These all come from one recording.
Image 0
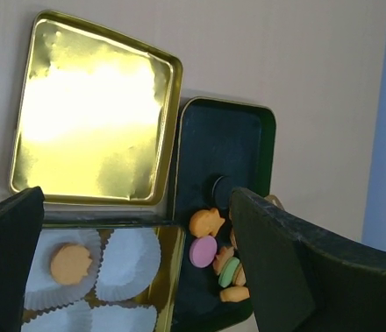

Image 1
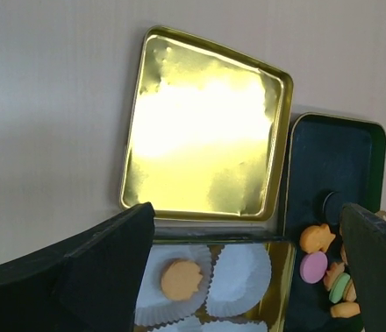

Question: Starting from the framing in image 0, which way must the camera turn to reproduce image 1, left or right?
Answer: Left

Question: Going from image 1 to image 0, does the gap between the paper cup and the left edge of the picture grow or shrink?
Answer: Shrink

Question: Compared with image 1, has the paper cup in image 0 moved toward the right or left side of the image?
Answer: Left

